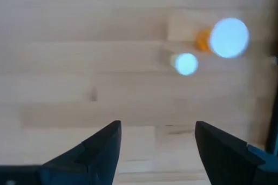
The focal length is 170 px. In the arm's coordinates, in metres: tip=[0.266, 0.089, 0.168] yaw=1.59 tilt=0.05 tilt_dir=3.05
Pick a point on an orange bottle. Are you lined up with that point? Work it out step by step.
Orange bottle: pixel (225, 37)
Going straight down, the gripper lands at: (150, 73)
Offset right in the picture ≈ 0.085 m
Offset up in the picture ≈ 0.055 m
Picture right, in the arm's axes = (cos(yaw), sin(yaw)) = (cos(1.59), sin(1.59)) = (-0.019, 1.000)
Picture up, in the arm's axes = (-sin(yaw), cos(yaw)) = (-1.000, -0.019)
Move = offset right × picture right + offset up × picture up = 0.085 × (-0.019, 1.000) + 0.055 × (-1.000, -0.019) = (-0.057, 0.084) m
New position = tip + move = (0.266, 0.089) + (-0.057, 0.084) = (0.209, 0.173) m
Distance to move = √((-0.057)² + 0.084²) = 0.102 m
Lined up (within 0.02 m)? 0.102 ≥ 0.02, so no
